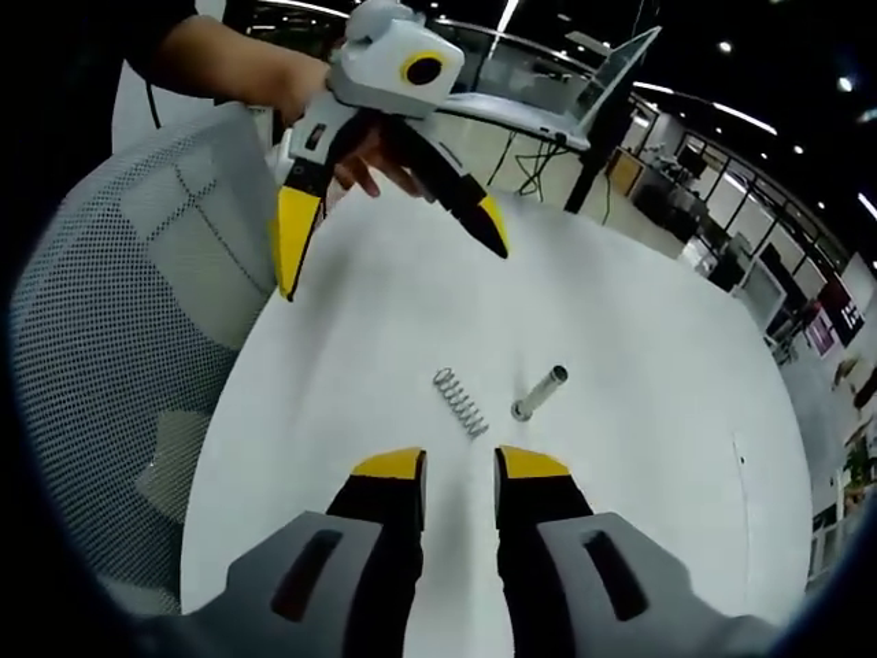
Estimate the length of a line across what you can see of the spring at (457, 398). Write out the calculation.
Physical size ≈ 5.4 cm
Edges: (438, 370), (481, 434)
Apparent size = √((481 − 438)² + (434 − 370)²) = 77 px
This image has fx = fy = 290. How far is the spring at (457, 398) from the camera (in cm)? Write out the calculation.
Distance = focal length × physical size / apparent size = 290 × 5.4 / 77 = 20.3 cm
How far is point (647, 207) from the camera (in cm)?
371.0
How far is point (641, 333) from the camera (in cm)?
31.2
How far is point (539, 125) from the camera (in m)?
0.322
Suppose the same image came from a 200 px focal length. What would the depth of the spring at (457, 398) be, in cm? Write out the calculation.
Distance = focal length × physical size / apparent size = 200 × 5.4 / 77 = 14.0 cm
